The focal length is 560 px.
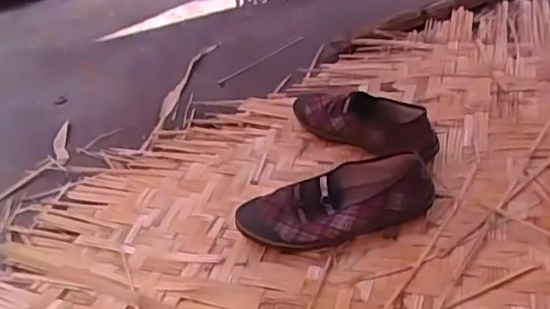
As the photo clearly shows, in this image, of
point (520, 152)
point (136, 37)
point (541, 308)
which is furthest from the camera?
point (136, 37)

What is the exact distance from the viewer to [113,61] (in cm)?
152.8

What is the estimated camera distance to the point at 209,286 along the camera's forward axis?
2.312 feet

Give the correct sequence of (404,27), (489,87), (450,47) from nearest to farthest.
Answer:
(489,87)
(450,47)
(404,27)

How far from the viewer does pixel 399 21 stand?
1.119 m

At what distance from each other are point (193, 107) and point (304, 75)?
0.736 ft

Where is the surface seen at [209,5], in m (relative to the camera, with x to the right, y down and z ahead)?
(-0.184, -0.421, 1.590)

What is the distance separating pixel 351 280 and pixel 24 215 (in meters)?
0.548

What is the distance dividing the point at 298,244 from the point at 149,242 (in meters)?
0.228

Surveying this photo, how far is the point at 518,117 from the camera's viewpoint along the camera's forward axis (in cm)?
83.3

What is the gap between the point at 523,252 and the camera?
2.135 feet

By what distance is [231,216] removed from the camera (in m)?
0.816

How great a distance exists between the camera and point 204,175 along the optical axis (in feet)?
2.952

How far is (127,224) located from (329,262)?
0.322 m

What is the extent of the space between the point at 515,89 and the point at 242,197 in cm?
46.0

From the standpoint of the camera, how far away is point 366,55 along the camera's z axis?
105.9 centimetres

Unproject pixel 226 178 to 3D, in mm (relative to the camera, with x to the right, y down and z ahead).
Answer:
(-76, 38, 886)

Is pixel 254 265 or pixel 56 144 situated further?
pixel 56 144

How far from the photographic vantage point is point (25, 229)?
87.4cm

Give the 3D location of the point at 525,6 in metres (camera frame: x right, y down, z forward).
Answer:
(0.476, -0.282, 1.071)

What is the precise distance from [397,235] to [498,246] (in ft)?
0.389

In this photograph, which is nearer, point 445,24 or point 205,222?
point 205,222
